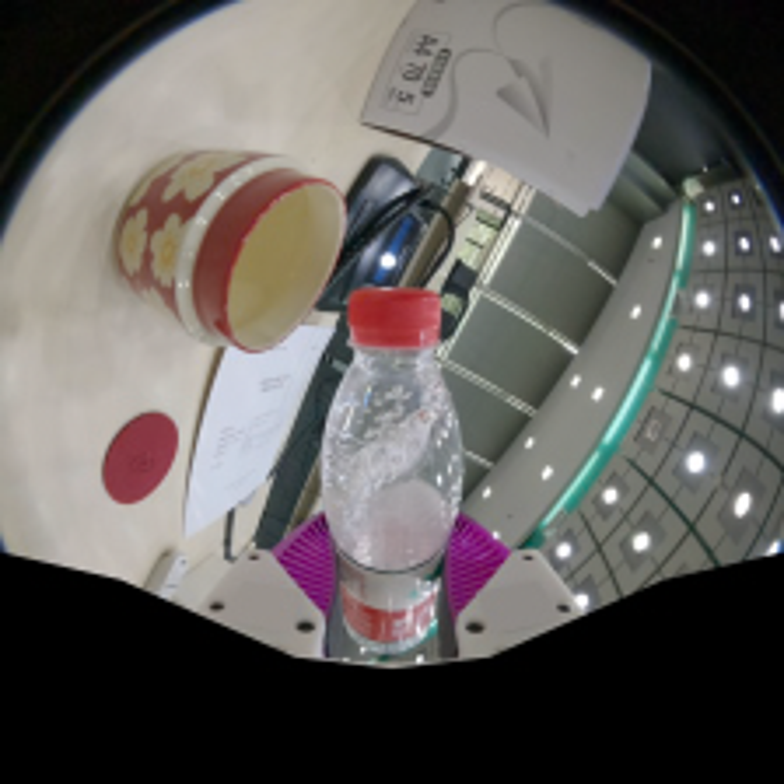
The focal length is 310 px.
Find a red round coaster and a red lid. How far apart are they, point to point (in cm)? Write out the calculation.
Red round coaster: at (141, 456), depth ≈ 17.1 cm
Red lid: at (397, 313), depth ≈ 8.5 cm
Offset across the image ≈ 21.1 cm
Depth offset = 17.1 - 8.5 = 8.6 cm
Distance = √(offset across the image² + depth offset²) = √(21.1² + 8.6²) = 22.8 cm
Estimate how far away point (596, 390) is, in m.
3.21
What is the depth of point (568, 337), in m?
4.22
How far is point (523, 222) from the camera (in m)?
3.74
